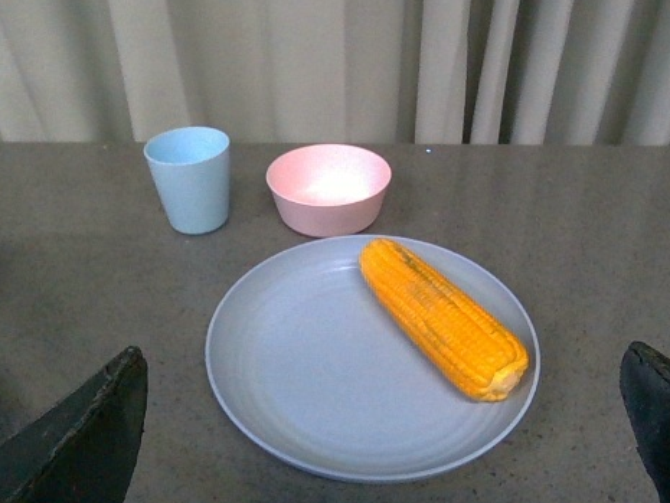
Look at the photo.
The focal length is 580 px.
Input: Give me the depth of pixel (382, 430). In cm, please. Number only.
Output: 36.3
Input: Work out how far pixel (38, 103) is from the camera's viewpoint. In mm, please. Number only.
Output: 692
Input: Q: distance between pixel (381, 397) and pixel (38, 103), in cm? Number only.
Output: 57.3
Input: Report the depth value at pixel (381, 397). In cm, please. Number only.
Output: 38.4
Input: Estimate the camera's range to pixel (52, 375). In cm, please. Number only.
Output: 40.6
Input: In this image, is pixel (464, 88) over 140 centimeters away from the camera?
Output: no
